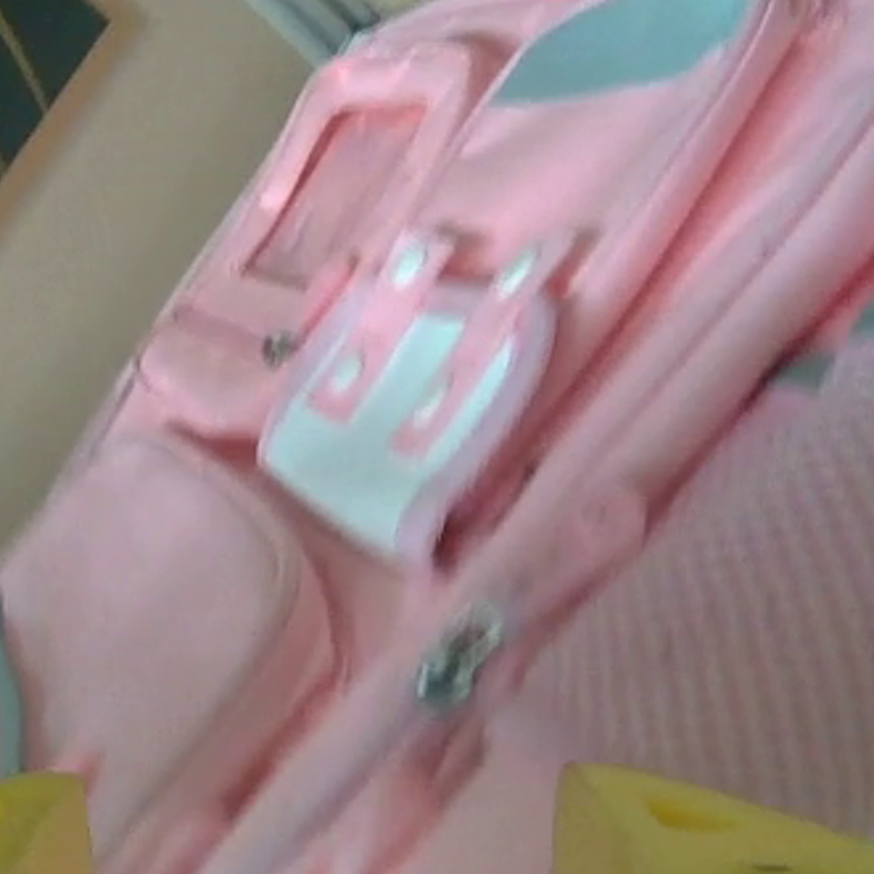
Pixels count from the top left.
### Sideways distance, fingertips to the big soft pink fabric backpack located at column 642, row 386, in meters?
right 0.06 meters

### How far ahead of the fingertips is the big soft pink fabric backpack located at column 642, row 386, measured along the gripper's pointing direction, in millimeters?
approximately 98 millimeters

